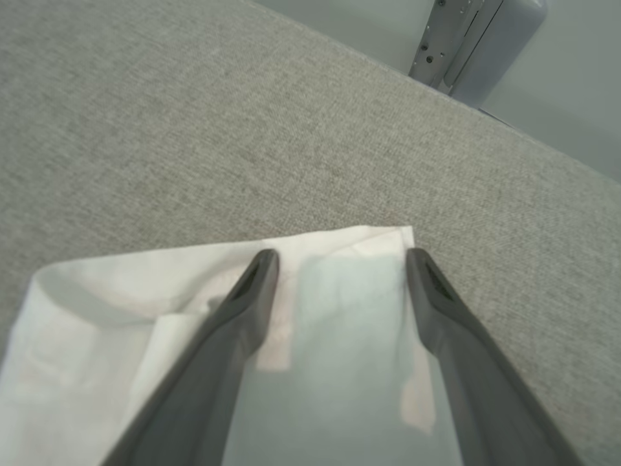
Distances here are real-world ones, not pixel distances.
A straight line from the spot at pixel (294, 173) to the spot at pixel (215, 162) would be 1 inch long.
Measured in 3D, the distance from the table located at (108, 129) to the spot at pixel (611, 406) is 8 inches.
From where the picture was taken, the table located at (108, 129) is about 4 inches away.
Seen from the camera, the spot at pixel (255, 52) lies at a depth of 5 inches.
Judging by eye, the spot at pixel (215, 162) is 4 inches from the camera.
